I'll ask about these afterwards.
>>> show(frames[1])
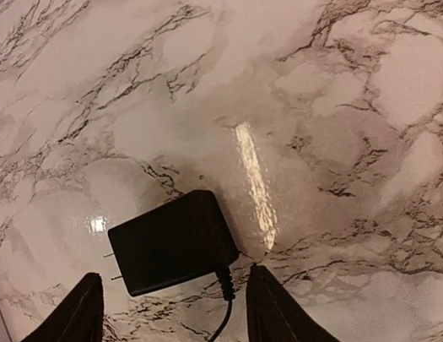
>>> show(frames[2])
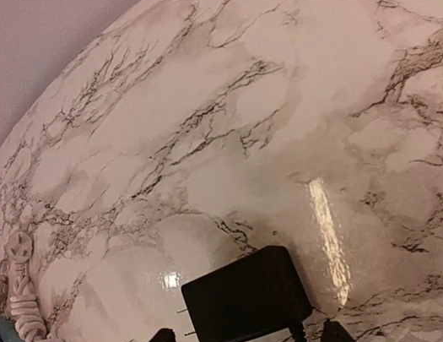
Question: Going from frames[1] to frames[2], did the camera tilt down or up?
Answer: up

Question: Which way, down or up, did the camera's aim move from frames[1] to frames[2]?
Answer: up

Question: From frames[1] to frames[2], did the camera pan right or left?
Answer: left

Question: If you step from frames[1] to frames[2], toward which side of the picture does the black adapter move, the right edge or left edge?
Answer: right edge

